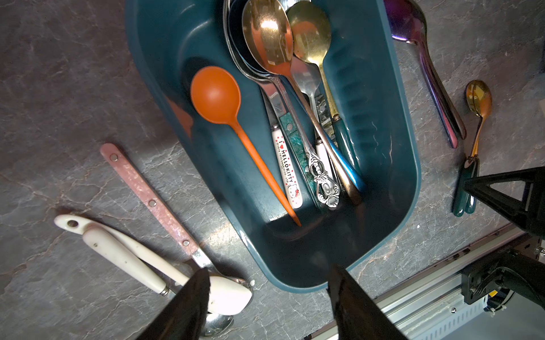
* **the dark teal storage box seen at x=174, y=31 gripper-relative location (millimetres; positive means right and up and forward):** [-72, 110, 110]
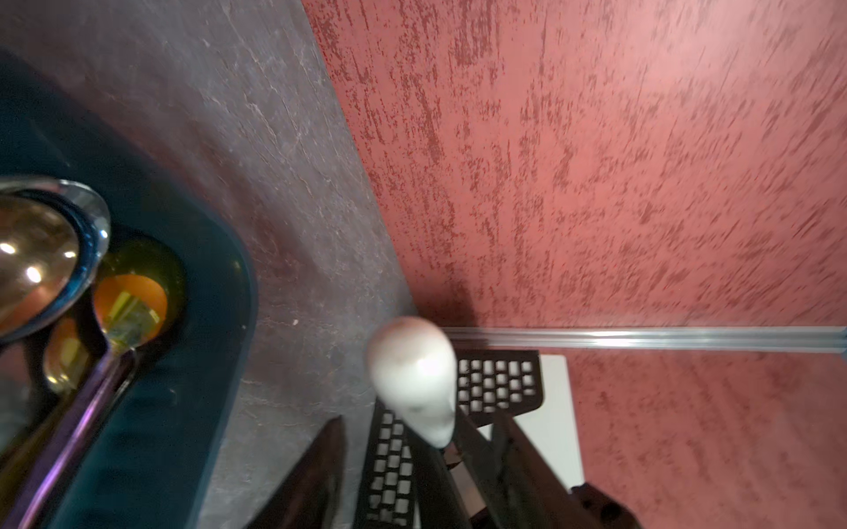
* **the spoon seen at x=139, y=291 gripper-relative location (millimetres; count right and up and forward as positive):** [-139, 10, 63]
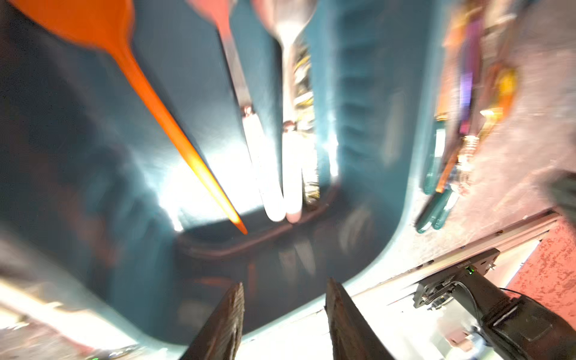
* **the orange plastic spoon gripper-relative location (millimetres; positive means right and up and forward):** [-81, 104, 41]
